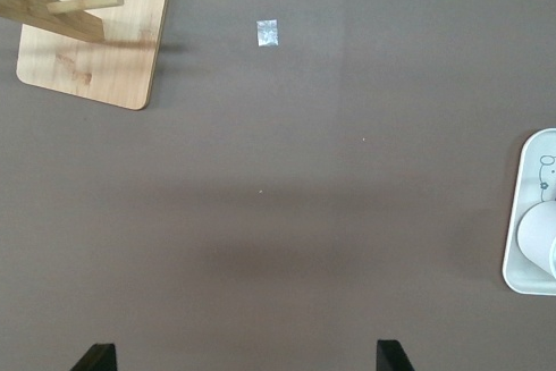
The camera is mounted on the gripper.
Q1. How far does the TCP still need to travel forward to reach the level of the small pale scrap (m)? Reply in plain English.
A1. Along the gripper's pointing direction, the small pale scrap lies ahead of the fingertips by 0.384 m.

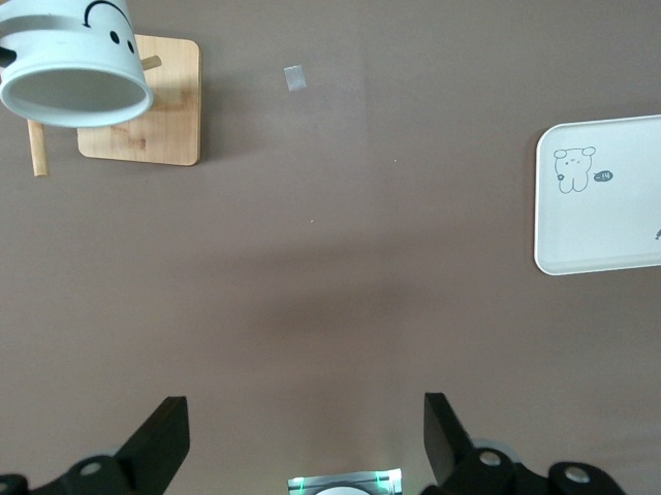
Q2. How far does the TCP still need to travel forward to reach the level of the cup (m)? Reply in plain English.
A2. Along the gripper's pointing direction, the cup lies ahead of the fingertips by 0.105 m.

